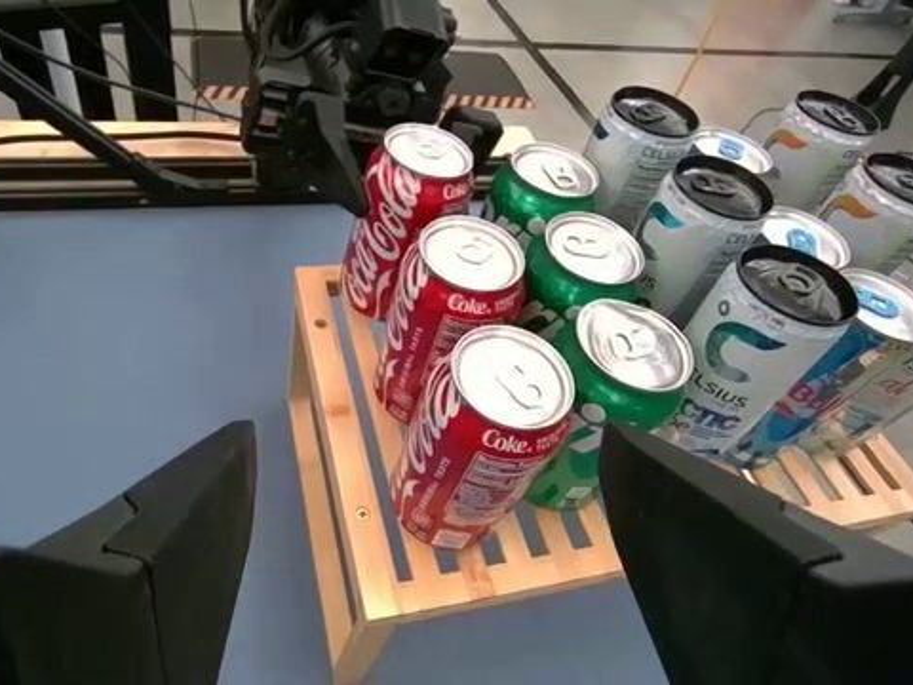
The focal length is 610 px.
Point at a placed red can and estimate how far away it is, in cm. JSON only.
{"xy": [457, 293], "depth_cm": 29.8}
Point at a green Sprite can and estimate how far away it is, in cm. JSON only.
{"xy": [588, 257], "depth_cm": 32.3}
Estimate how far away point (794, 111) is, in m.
0.409
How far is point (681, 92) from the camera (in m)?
3.148
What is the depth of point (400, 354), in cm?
34.1
